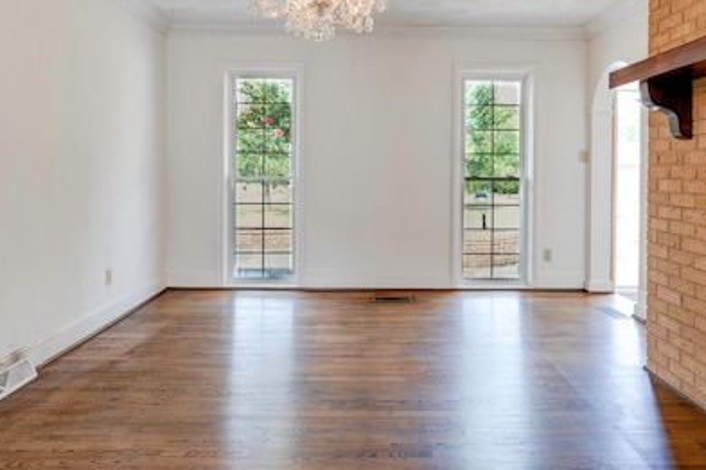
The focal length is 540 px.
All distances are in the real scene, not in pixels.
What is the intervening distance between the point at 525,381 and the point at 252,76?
3.74 metres

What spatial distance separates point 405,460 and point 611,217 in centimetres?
375

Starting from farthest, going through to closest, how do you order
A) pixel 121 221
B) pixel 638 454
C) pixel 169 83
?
pixel 169 83 → pixel 121 221 → pixel 638 454

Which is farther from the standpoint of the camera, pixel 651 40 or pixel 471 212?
pixel 471 212

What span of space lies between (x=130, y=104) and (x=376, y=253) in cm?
256

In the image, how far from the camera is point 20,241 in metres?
3.10

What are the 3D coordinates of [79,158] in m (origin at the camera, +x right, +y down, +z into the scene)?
(-1.82, -0.52, 3.67)

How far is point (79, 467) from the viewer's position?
2295 millimetres

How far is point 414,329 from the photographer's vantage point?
4098mm

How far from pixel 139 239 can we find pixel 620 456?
391cm

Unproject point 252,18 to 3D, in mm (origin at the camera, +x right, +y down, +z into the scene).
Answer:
(-914, -1987, 4818)

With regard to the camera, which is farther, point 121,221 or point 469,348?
point 121,221

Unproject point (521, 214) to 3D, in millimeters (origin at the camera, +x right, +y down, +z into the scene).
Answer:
(1694, -221, 5361)

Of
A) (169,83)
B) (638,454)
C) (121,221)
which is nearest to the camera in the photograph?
(638,454)

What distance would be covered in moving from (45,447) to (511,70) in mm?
4583

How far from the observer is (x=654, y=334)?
120 inches

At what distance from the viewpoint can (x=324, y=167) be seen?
5.20 meters

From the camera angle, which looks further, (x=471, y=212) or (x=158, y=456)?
(x=471, y=212)

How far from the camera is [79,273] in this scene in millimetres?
3777

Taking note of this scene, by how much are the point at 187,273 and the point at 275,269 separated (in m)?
0.84

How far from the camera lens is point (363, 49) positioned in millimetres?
5042

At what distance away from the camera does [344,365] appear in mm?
3375

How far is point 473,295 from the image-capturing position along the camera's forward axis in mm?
5128
